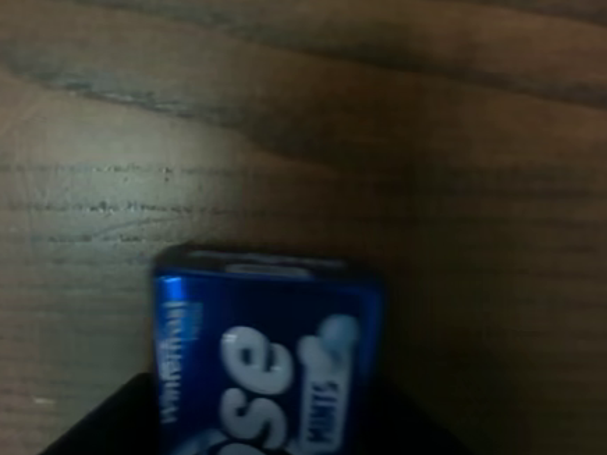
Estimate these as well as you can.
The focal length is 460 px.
Operator: what is distance of the surface at <311, 338> to the camera
[A] 4.3 cm [B] 2.6 cm [C] 7.1 cm
Robot: C
Operator: What distance separates the blue mint box at <267, 352> from the camera?
[A] 7.1 cm [B] 4.0 cm
Robot: A
Operator: What's the depth to the surface at <312, 411>?
[A] 4.6 cm [B] 1.9 cm [C] 7.3 cm [D] 3.0 cm
Robot: C
